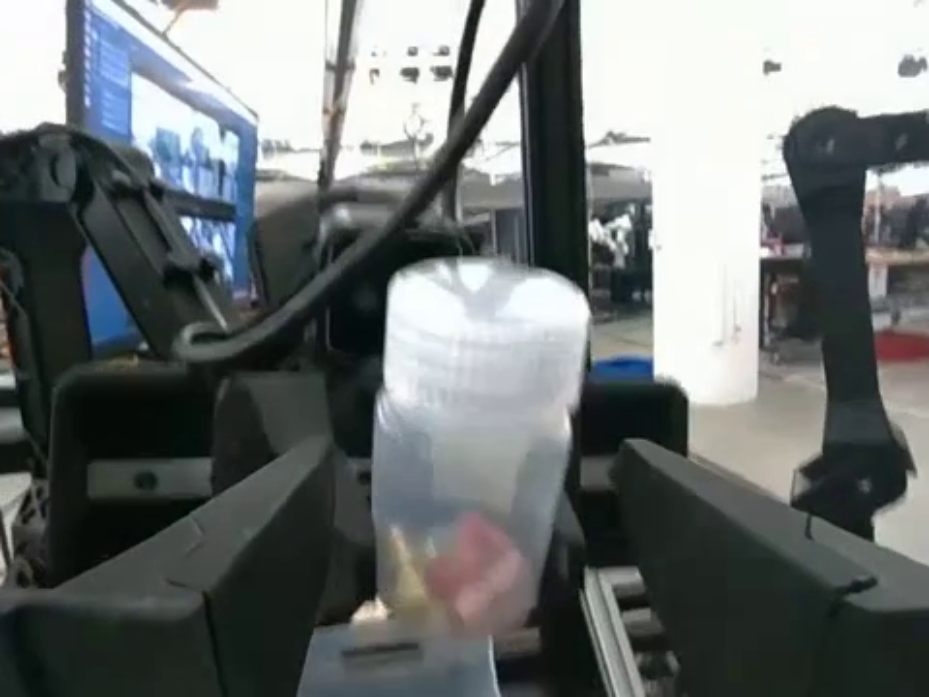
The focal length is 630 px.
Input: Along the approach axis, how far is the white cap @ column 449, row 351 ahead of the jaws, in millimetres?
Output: 6 millimeters.
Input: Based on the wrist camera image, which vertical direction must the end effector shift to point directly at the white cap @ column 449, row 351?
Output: Up.
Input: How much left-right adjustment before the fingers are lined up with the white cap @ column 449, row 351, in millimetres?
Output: 6 millimeters to the left.
